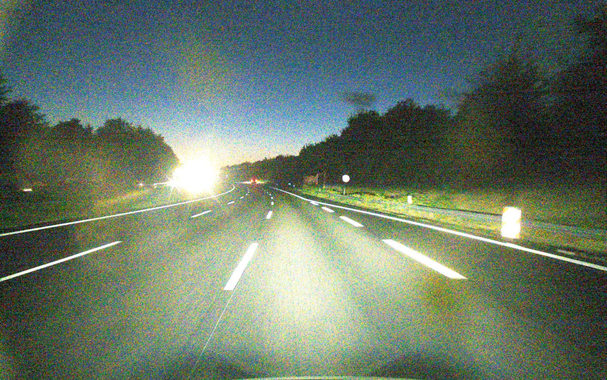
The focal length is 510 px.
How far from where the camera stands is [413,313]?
6.18 m

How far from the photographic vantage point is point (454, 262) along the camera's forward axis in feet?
33.5

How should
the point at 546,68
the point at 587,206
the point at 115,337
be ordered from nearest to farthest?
the point at 115,337 → the point at 587,206 → the point at 546,68

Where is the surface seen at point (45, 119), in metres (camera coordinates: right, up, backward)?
(-39.22, 9.52, -76.13)

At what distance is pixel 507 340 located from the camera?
5.22m

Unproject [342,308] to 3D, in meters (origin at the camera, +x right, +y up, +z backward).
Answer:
(0.43, -1.46, -6.46)

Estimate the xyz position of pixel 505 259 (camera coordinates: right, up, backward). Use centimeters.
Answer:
(426, -149, -1104)

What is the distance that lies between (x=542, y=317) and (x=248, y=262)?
5.83m

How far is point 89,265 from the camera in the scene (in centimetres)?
963

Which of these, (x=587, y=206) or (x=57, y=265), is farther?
(x=587, y=206)

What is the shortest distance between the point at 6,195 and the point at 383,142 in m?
39.9

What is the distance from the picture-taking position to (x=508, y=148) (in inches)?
1077

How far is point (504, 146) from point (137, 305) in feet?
81.6

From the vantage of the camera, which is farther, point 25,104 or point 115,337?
point 25,104

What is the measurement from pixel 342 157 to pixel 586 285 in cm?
6040

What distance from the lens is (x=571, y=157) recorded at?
863 inches

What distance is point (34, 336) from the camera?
5.12 m

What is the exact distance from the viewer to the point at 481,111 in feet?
90.5

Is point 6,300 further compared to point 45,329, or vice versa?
point 6,300

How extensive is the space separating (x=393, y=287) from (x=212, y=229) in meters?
11.4

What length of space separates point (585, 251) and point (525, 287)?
666 cm

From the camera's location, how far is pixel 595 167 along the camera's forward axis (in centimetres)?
2051

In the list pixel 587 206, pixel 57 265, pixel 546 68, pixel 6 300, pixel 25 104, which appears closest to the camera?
pixel 6 300
